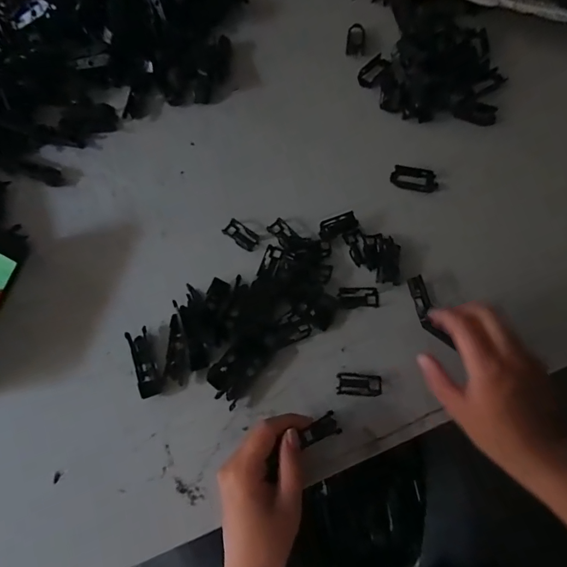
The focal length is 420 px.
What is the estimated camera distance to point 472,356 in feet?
1.052

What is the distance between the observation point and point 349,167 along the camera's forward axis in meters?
0.482

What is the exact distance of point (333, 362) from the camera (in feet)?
1.311

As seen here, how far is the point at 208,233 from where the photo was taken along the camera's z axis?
45.8cm

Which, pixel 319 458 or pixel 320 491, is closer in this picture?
pixel 319 458

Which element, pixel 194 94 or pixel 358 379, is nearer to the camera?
pixel 358 379

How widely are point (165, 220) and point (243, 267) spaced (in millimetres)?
107

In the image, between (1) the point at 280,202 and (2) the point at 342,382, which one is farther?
(1) the point at 280,202

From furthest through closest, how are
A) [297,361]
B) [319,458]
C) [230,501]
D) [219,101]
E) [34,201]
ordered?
1. [219,101]
2. [34,201]
3. [297,361]
4. [319,458]
5. [230,501]

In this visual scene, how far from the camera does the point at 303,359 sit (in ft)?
1.313

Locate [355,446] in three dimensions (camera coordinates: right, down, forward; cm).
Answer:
(6.4, 14.5, 37.5)

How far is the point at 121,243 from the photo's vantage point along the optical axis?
454 millimetres

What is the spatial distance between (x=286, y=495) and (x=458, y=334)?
0.591 feet

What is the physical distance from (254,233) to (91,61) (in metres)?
0.309

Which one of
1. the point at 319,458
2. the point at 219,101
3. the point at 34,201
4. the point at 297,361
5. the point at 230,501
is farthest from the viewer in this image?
the point at 219,101

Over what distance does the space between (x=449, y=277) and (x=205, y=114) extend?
0.343 m

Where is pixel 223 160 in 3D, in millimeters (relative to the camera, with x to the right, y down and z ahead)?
(-71, -144, 493)

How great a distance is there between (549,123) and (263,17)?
15.04 inches

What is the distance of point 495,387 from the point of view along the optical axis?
31.0 centimetres

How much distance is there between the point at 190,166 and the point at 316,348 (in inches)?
10.11

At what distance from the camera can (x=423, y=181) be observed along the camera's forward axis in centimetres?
46.3

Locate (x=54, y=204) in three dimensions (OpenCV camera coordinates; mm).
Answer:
(-258, -89, 475)

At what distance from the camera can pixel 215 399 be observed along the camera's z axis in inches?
15.26
